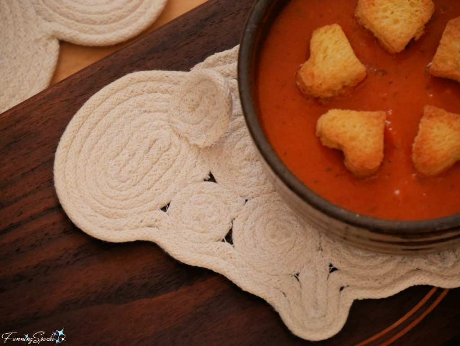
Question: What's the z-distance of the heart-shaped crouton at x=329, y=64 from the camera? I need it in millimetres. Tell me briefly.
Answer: Roughly 335 mm.

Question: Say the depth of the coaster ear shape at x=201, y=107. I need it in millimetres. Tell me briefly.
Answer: Estimated at 382 mm.

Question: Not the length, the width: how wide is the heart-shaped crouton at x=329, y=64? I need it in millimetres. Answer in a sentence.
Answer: I'd say 27 mm.

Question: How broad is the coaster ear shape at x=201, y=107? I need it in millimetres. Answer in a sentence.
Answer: That'd be about 31 mm.

